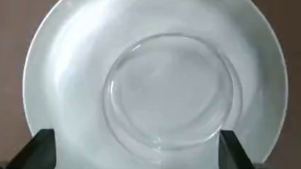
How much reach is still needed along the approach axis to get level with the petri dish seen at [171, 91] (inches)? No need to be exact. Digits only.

2

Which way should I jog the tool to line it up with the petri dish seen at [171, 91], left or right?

right

